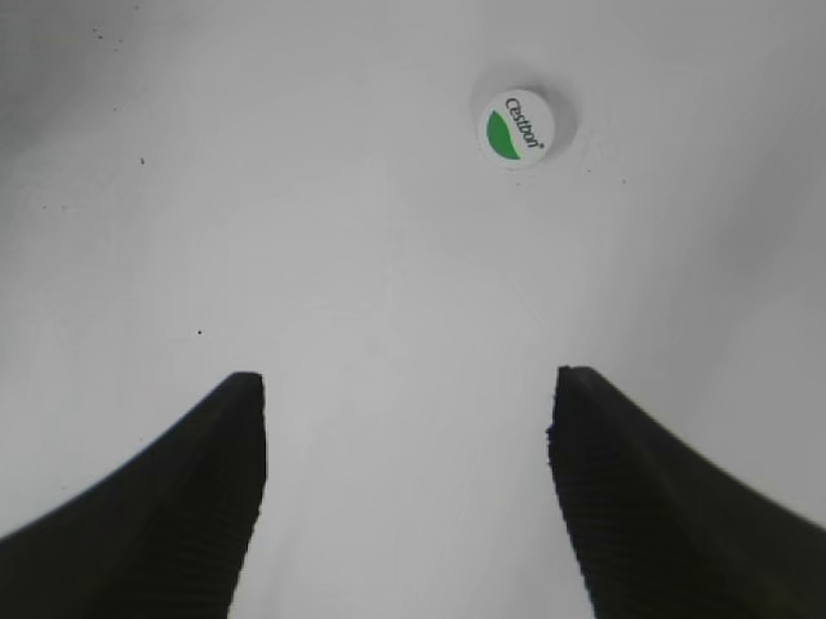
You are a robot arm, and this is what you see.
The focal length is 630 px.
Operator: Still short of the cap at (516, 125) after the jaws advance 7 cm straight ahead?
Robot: yes
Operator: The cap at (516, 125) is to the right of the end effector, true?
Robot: yes
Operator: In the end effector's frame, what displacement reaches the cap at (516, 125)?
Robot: right 4.4 cm, up 2.9 cm and forward 14.5 cm
